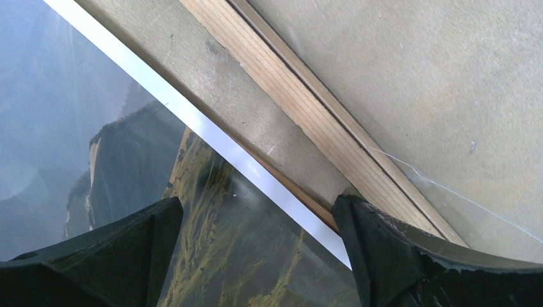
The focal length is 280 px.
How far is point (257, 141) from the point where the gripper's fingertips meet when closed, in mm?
33

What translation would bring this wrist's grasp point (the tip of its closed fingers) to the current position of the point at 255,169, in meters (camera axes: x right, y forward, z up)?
(-0.003, 0.002, 0.018)

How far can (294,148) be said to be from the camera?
0.478ft

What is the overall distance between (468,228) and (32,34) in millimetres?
257

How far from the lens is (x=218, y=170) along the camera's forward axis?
156 millimetres

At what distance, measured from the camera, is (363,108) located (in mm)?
132

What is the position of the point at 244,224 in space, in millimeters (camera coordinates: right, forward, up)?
(-19, 164, -41)

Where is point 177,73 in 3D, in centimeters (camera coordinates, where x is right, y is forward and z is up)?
(-5.2, 14.5, 4.4)

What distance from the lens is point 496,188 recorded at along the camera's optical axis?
0.132m

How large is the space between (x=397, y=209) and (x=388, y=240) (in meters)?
0.058

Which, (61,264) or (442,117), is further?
(442,117)

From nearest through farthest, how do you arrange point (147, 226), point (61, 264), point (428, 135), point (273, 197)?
point (61, 264)
point (147, 226)
point (428, 135)
point (273, 197)

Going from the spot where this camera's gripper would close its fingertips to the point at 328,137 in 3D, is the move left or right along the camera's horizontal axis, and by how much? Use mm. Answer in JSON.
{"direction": "right", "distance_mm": 34}

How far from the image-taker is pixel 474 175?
0.132 metres

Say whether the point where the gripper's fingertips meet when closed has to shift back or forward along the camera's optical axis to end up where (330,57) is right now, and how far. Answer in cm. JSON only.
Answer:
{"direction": "back", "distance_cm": 2.1}

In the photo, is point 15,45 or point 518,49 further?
point 15,45

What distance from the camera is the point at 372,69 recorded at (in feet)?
0.412

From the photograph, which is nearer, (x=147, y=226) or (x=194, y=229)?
(x=147, y=226)

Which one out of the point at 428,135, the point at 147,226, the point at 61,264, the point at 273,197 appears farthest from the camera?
the point at 273,197

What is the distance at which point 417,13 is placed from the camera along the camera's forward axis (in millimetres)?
115

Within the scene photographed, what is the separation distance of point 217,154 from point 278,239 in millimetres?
62

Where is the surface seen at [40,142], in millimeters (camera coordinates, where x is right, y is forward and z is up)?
(-151, 175, 9)

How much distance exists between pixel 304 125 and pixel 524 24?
0.321ft

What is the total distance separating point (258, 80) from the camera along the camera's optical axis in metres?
0.137

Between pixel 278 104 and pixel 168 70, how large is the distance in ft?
0.201

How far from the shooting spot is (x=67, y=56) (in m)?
0.151

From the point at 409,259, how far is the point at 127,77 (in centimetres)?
15.6
